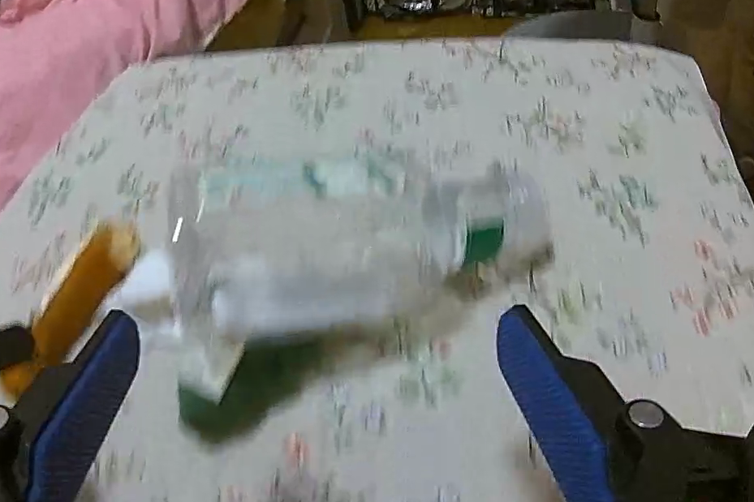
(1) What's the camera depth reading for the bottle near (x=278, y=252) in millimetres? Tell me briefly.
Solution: I'd estimate 173 mm.
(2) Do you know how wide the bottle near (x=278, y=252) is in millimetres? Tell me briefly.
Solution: Looks like 65 mm.
